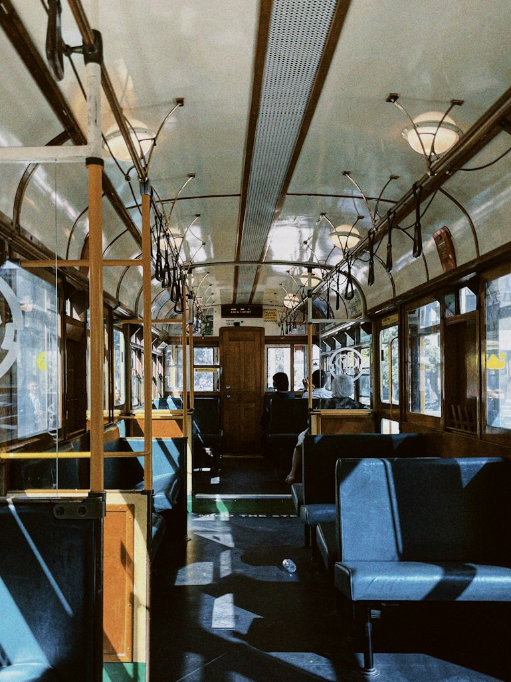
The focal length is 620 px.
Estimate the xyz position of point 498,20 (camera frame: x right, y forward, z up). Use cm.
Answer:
(108, 283, 142)

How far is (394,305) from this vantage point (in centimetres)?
684

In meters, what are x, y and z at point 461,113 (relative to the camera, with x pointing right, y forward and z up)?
(1.22, 3.72, 1.34)

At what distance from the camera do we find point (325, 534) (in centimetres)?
412

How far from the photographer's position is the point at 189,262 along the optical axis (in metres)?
8.40

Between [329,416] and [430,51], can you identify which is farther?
[329,416]

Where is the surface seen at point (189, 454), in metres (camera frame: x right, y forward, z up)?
(-0.75, 6.93, -1.29)

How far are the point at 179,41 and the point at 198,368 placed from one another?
1050 cm

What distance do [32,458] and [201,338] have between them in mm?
10088

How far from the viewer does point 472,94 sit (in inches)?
138

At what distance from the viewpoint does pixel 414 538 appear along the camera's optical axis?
3.63m

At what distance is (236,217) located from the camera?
621 cm

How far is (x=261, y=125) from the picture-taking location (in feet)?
13.1

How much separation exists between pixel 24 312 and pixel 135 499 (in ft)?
3.87

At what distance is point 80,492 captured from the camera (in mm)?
2786

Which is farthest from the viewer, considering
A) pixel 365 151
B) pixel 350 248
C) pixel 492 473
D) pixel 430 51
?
pixel 350 248

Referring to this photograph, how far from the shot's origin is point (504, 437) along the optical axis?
13.3 ft

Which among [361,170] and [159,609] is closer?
[159,609]

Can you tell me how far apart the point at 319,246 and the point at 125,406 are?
3145 millimetres

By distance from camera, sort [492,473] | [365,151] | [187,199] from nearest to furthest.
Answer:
[492,473] < [365,151] < [187,199]

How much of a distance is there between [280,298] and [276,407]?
281 cm

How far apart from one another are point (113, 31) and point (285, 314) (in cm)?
1008

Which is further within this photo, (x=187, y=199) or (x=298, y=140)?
(x=187, y=199)
